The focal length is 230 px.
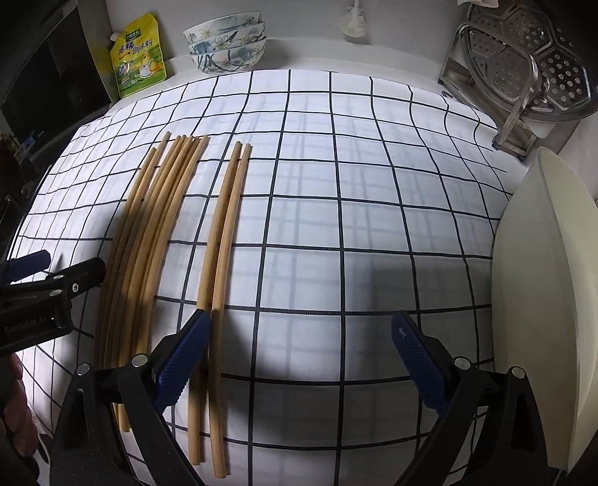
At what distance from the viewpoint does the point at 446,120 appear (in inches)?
7.80

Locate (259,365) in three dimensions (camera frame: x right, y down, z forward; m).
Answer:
(-0.021, 0.057, 0.109)

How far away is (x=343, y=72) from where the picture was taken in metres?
0.27

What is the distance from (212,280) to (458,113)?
30.6 centimetres

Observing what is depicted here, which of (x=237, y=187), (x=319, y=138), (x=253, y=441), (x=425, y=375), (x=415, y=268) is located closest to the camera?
(x=425, y=375)

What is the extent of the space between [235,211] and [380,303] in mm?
108

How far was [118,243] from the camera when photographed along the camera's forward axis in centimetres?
13.6

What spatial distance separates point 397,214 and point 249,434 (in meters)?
0.17

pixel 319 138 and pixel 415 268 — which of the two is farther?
pixel 319 138

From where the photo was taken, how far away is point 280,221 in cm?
14.5

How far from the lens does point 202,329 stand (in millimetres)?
100

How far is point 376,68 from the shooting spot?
0.29 m

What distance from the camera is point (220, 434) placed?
8.9 cm

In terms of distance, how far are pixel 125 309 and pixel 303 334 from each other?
0.378ft

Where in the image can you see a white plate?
(549,299)

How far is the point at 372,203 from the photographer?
6.00 inches

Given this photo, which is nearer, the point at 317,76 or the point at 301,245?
the point at 301,245

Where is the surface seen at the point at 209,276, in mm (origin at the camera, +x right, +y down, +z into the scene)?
(-53, 12, 127)
